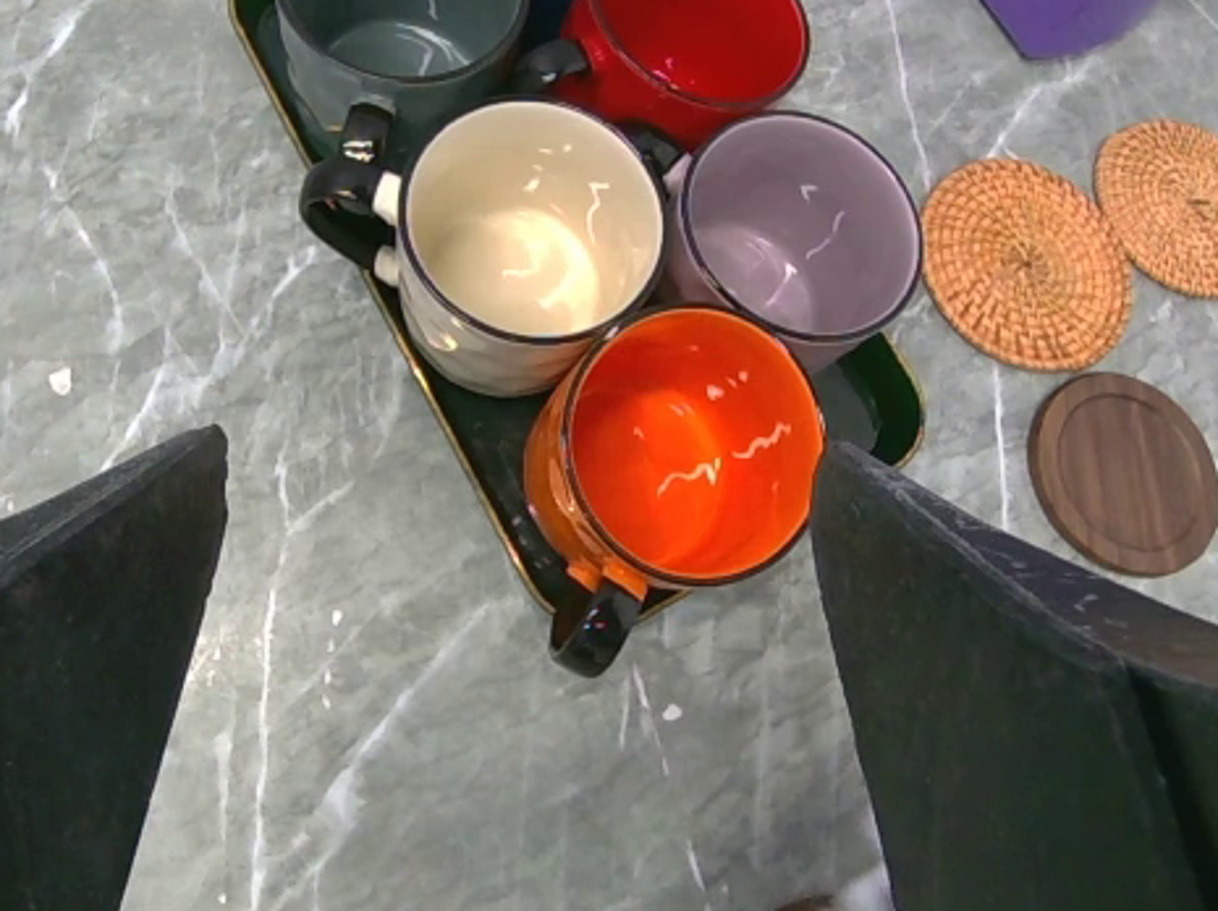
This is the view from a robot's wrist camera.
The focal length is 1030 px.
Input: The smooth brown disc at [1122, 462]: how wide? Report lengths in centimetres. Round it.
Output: I'd put it at 9 centimetres.
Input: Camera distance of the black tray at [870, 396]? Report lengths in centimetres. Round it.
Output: 43 centimetres.
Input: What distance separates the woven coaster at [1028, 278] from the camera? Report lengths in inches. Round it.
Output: Roughly 18 inches from the viewpoint.
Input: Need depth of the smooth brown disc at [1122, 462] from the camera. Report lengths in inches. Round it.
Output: I'd say 17 inches.
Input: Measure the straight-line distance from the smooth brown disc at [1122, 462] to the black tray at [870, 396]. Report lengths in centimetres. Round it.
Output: It comes to 12 centimetres.
